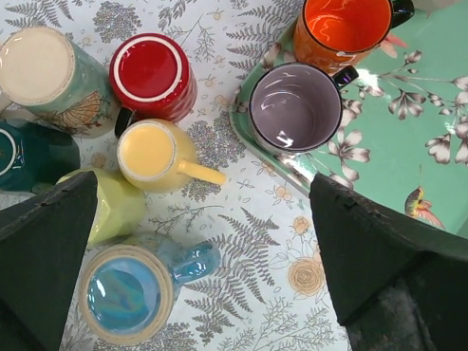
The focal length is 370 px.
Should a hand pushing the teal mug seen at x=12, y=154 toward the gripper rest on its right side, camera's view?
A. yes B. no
B
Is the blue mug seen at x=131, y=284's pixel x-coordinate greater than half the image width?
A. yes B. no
B
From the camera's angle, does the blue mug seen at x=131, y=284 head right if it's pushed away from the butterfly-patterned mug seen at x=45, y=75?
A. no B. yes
B
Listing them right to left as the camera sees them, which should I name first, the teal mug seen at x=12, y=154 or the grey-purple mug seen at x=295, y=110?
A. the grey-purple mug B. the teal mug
A
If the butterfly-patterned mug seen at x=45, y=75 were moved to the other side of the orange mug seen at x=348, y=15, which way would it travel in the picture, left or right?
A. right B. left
A
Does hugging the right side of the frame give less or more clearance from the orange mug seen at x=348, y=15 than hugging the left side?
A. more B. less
B
